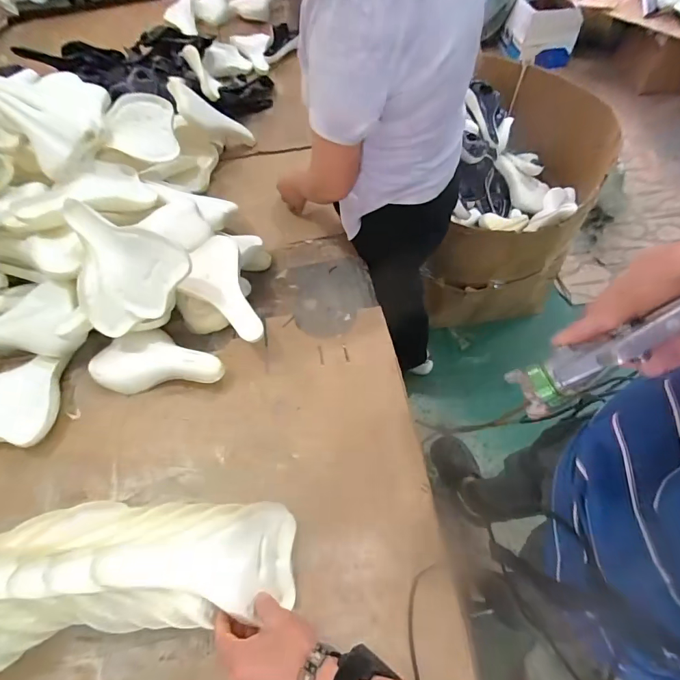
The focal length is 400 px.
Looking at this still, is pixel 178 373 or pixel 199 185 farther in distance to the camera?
pixel 199 185

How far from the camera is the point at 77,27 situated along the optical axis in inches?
66.18

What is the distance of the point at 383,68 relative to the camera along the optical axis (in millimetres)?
544

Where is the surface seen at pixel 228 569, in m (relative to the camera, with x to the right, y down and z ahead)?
(-0.139, 0.287, 0.502)

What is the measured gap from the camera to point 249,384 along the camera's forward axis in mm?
704

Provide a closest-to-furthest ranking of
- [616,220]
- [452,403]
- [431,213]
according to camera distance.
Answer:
[431,213] → [452,403] → [616,220]

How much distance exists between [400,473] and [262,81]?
128.8 cm

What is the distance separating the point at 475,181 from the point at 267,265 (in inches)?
27.99

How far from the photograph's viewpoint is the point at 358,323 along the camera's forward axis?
787 mm

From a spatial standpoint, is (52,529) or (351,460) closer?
(52,529)

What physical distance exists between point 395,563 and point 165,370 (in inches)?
18.60

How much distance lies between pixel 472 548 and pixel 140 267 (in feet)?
3.955

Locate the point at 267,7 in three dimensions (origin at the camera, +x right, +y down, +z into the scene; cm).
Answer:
(-28.4, -129.4, 156.6)

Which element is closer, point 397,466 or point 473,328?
point 397,466

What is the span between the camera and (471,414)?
4.699 feet

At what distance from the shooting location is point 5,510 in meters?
0.615

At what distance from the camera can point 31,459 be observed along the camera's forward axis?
65.4 centimetres

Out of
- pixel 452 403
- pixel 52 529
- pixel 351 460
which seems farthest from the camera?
pixel 452 403

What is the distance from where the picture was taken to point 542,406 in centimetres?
27.2

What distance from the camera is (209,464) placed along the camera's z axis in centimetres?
63.7

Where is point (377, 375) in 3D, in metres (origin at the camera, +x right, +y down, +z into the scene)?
(0.069, 0.064, 0.729)

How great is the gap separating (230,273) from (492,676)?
48.00 inches

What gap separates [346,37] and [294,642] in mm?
707
